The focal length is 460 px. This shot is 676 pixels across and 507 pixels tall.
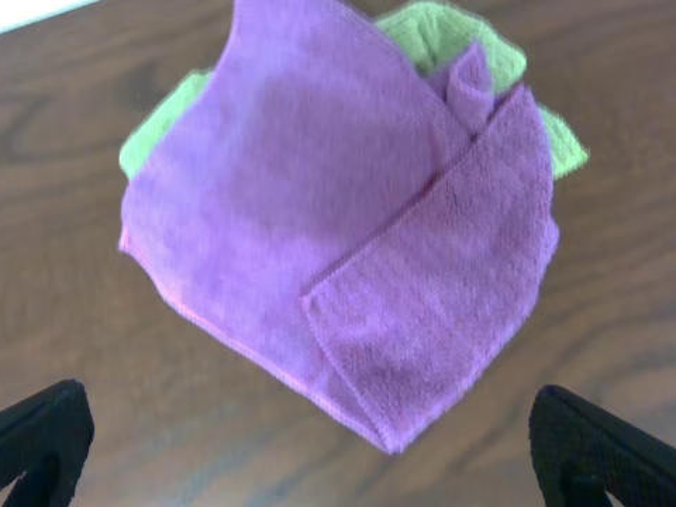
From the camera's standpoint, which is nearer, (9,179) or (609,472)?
(609,472)

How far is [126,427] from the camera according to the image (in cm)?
23.4

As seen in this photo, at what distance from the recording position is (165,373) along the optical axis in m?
0.240

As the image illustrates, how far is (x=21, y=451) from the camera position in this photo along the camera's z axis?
70mm

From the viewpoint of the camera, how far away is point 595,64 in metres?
0.278

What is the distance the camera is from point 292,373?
235 millimetres

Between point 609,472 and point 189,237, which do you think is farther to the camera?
point 189,237

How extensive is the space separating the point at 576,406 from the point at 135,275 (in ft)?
0.762

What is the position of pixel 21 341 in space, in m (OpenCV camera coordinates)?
(-0.179, 0.050, 0.246)

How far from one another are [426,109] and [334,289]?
0.104m

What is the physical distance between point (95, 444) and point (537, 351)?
0.235 meters

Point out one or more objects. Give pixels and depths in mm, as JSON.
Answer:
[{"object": "purple cloth", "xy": [338, 241], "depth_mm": 245}, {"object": "green cloth", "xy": [437, 34], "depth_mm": 251}]

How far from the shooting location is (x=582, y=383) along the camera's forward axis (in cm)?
23.6

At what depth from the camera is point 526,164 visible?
240 mm

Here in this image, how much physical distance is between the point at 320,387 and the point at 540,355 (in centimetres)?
11.3

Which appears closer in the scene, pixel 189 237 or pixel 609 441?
pixel 609 441

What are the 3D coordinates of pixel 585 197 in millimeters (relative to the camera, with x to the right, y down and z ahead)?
(135, -31, 259)

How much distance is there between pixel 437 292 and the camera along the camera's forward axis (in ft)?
0.779
